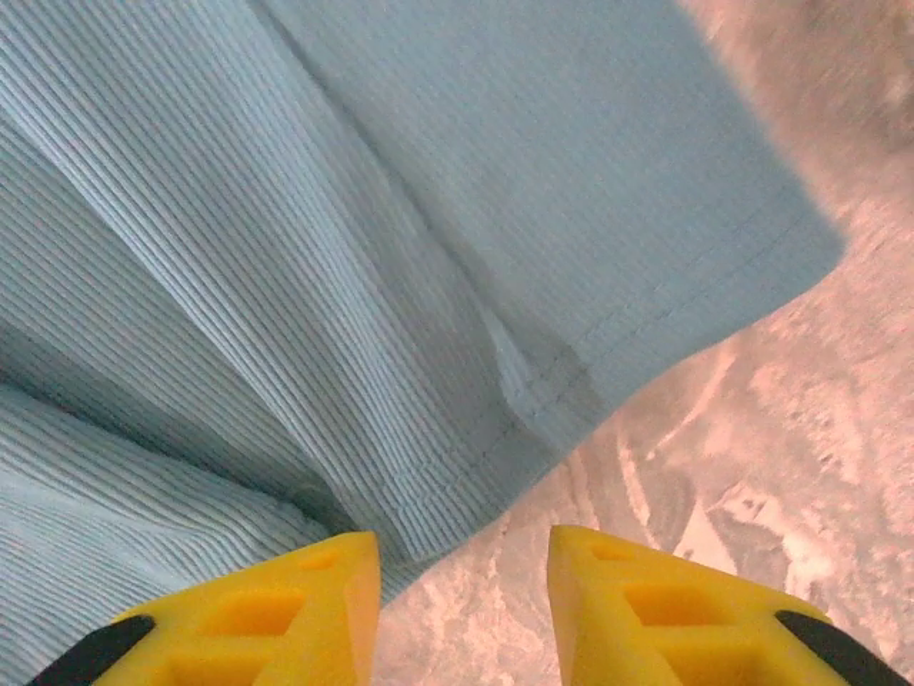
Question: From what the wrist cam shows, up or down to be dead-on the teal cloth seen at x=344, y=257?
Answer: Up.

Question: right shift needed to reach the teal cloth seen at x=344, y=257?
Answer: No.

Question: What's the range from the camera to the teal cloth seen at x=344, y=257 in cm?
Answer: 10 cm.

